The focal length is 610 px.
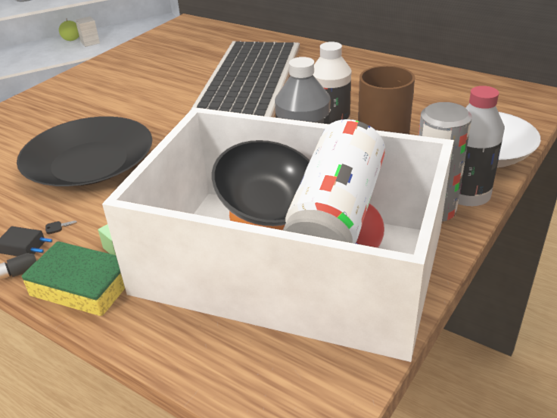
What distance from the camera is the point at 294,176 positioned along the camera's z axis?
67.3 cm

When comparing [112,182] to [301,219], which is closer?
[301,219]

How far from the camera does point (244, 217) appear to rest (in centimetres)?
60.2

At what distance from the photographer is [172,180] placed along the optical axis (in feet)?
2.247

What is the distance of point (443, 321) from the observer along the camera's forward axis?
0.620m

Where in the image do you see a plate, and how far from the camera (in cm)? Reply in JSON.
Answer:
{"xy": [84, 151], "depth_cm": 88.6}

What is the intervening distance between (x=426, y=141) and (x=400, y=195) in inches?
3.01

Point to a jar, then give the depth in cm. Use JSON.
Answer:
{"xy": [337, 182], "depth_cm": 55.7}

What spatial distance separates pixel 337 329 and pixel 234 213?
0.150m

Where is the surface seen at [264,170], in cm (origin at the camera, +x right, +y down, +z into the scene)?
(-1.6, -4.2, 67.8)

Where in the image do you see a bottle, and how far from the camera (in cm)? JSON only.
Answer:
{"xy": [481, 147], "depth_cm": 69.6}

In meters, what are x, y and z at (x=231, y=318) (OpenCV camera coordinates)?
(-0.048, 0.110, 0.613)

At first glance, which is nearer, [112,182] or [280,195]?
[280,195]

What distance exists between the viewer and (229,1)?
1.260 metres

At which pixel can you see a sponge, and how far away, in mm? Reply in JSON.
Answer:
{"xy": [76, 278], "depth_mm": 629}

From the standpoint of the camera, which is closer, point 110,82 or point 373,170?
point 373,170

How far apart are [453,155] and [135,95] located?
58.3cm

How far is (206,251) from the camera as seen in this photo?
1.862ft

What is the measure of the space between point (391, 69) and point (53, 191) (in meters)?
0.477

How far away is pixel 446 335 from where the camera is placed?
4.573 feet

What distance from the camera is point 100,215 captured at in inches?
30.13
